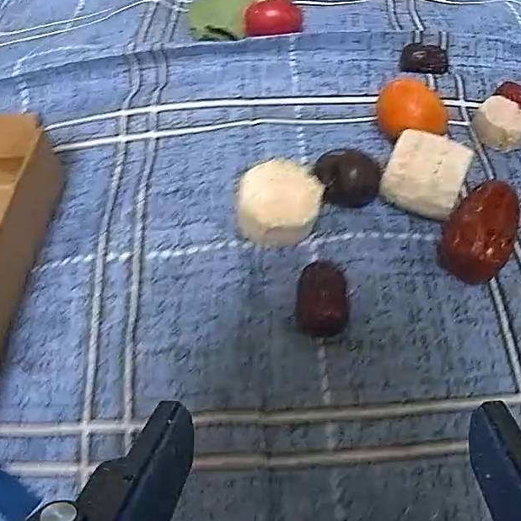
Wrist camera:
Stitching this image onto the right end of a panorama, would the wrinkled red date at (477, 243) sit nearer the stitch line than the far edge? no
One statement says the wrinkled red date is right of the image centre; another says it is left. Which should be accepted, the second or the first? the first
